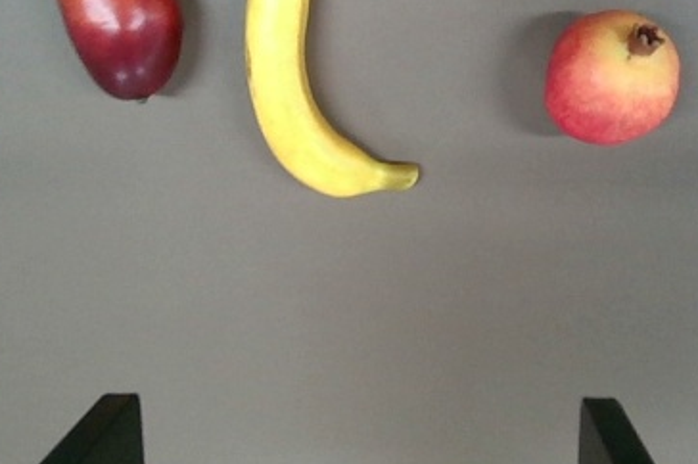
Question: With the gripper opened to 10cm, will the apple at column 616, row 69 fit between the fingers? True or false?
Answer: True.

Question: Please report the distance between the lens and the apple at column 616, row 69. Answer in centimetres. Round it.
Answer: 41

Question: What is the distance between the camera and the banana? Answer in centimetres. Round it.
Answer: 47

